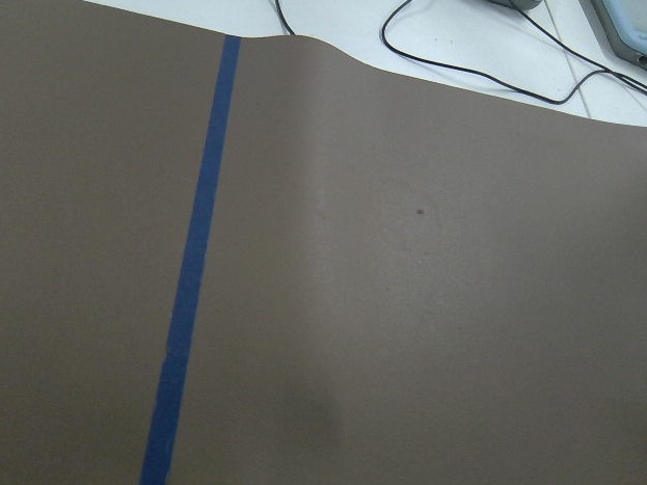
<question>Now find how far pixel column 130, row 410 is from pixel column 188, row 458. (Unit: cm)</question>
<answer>The direct distance between pixel column 188, row 458 and pixel column 130, row 410 works out to 3.0 centimetres.</answer>
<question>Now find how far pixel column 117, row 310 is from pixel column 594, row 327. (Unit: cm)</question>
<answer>The direct distance between pixel column 594, row 327 and pixel column 117, row 310 works out to 25.0 centimetres.</answer>
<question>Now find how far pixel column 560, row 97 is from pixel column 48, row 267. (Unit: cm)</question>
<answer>The direct distance between pixel column 48, row 267 and pixel column 560, row 97 works out to 56.6 centimetres.</answer>
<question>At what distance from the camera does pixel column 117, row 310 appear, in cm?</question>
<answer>The camera is separated from pixel column 117, row 310 by 20.9 centimetres.</answer>
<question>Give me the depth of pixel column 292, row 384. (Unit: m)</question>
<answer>From where the picture was taken, pixel column 292, row 384 is about 0.212 metres away.</answer>
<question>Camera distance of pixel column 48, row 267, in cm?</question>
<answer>The estimated depth of pixel column 48, row 267 from the camera is 21.0 centimetres.</answer>
